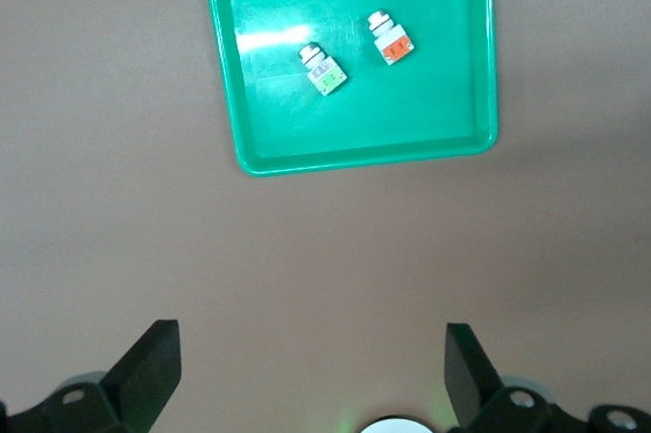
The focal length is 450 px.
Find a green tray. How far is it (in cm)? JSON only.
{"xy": [426, 105], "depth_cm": 58.8}
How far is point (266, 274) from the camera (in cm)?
65.9
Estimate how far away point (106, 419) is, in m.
0.097
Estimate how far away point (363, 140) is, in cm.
60.4
